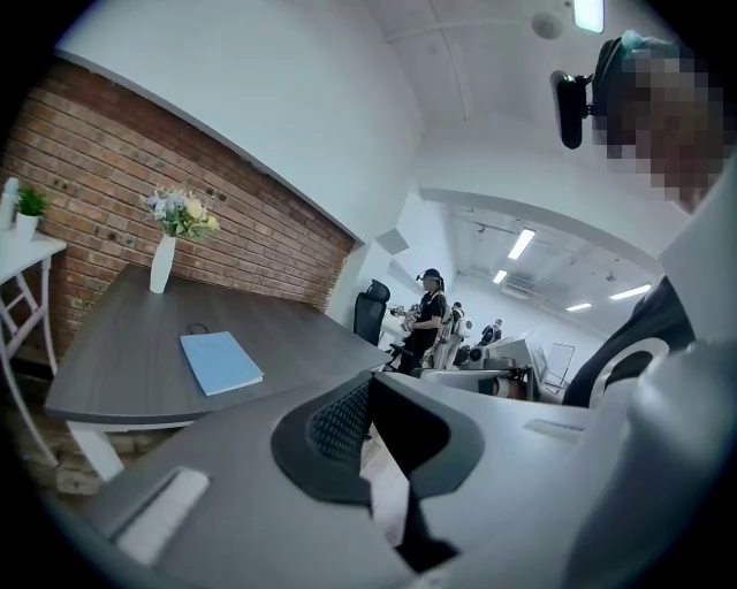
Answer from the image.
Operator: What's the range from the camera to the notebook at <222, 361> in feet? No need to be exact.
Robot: Roughly 1 ft.
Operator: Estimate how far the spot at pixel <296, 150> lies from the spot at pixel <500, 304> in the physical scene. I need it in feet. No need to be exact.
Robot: Roughly 19 ft.
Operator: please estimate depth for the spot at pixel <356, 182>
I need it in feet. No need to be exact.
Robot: Roughly 4 ft.
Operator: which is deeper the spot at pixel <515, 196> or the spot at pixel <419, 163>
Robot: The spot at pixel <419, 163>.
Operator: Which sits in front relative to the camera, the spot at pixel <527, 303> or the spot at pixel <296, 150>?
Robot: The spot at pixel <296, 150>.
